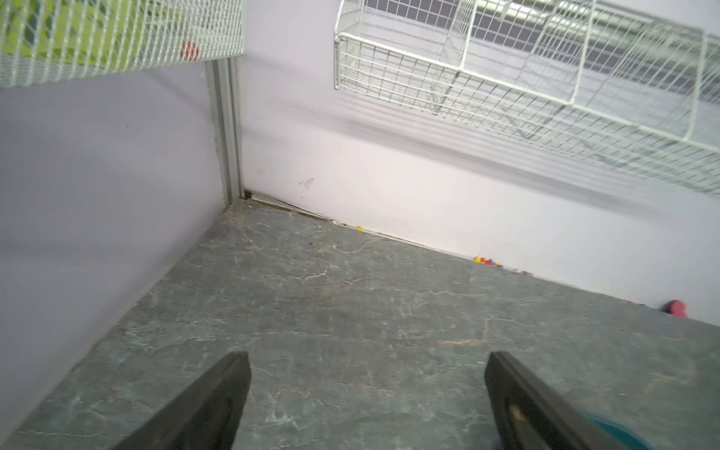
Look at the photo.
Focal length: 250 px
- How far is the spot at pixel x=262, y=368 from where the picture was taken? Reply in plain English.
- From where the picture was taken, the spot at pixel x=262, y=368 is about 29.7 centimeters away.
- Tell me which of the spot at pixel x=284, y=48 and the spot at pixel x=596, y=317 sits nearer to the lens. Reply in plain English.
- The nearer to the camera, of the spot at pixel x=284, y=48 and the spot at pixel x=596, y=317, is the spot at pixel x=284, y=48.
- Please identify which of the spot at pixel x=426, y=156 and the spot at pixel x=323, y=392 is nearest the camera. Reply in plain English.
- Out of the spot at pixel x=426, y=156 and the spot at pixel x=323, y=392, closest to the camera is the spot at pixel x=323, y=392.
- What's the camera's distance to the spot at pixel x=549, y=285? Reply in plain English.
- The estimated depth of the spot at pixel x=549, y=285 from the camera is 52.4 centimeters.
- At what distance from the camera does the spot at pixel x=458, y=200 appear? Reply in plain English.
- In camera coordinates, the spot at pixel x=458, y=200 has a depth of 49.3 centimeters.
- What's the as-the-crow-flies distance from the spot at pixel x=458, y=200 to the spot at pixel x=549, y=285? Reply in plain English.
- From the spot at pixel x=458, y=200 to the spot at pixel x=549, y=285 it is 26.0 centimeters.
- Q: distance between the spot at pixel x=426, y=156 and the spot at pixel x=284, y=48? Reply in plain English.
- The actual distance between the spot at pixel x=426, y=156 and the spot at pixel x=284, y=48 is close to 28.7 centimeters.
